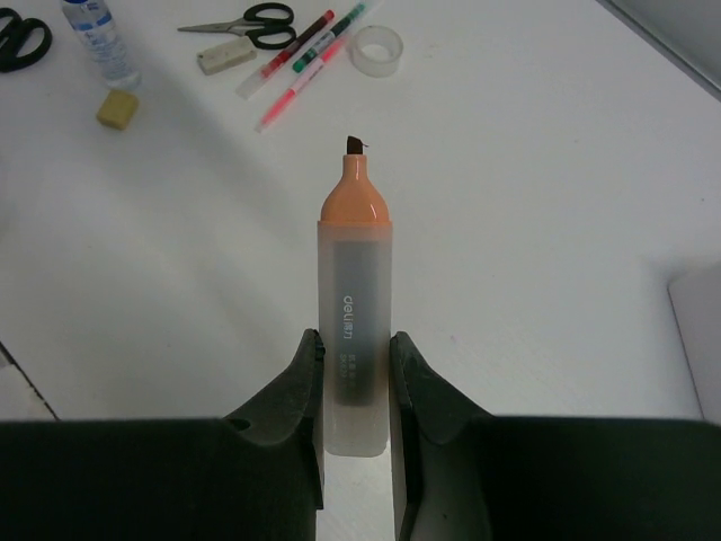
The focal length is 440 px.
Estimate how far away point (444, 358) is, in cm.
36.3
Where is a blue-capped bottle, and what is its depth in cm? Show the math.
Location: (88, 17)
Edges: (88, 50), (117, 32)
Span in pixels = √((117 − 88)² + (50 − 32)²) = 34 px
Real span ≈ 2.8 cm
Depth = focal length × real span ÷ span in pixels = 440 × 2.8 ÷ 34 = 36.2 cm
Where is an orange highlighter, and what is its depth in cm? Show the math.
Location: (354, 225)
Edges: (354, 138), (354, 455)
Span in pixels = 455 − 138 = 317 px
Real span ≈ 9.6 cm
Depth = focal length × real span ÷ span in pixels = 440 × 9.6 ÷ 317 = 13.3 cm
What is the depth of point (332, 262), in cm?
12.6
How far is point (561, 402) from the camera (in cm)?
36.3
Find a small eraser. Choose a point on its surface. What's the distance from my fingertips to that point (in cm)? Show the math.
Where the fingertips would meet: at (360, 343), depth ≈ 14.9 cm
Small eraser: at (216, 59), depth ≈ 41.9 cm
Forward = object depth − fingertip depth = 41.9 − 14.9 = 27.0 cm
Right of the fingertips ≈ -14.1 cm
Down from the fingertips ≈ -22.8 cm
Total distance = √(forward² + right² + down²) = √(27.0² + (-14.1)² + (-22.8)²) = 38.0 cm
